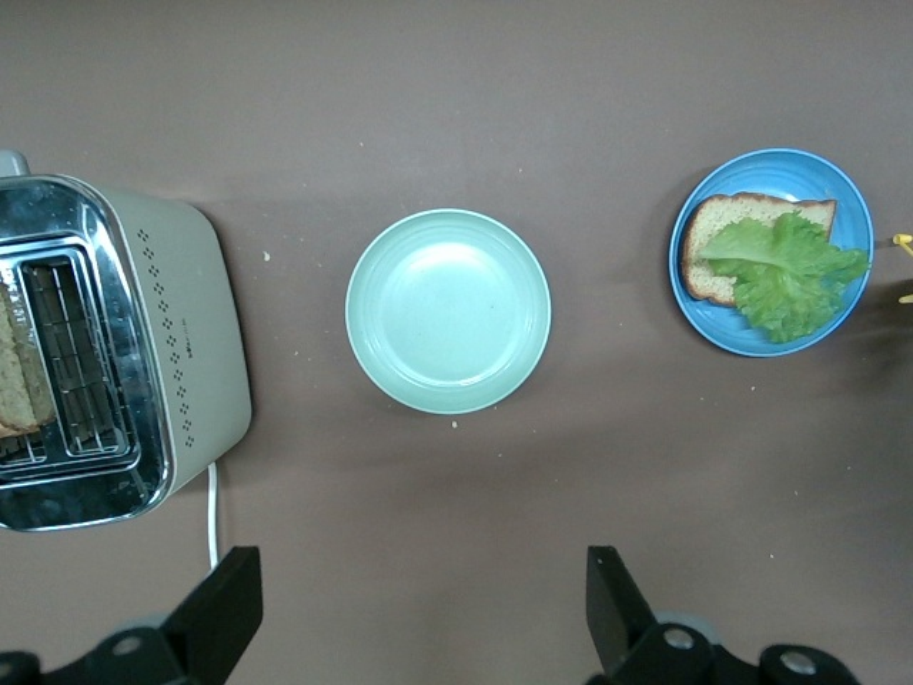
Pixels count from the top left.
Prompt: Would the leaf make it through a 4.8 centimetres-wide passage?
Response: no

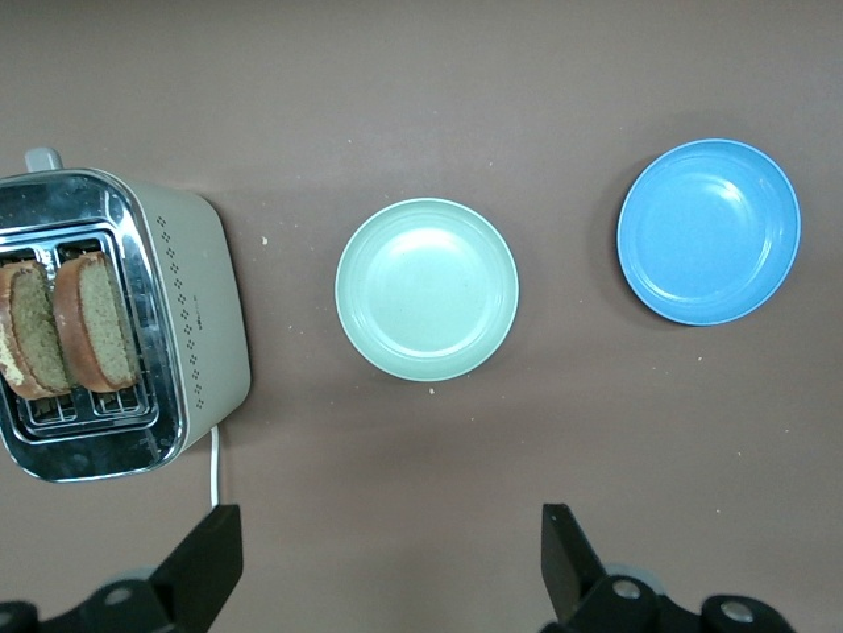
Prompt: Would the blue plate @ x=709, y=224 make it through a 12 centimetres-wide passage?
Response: no

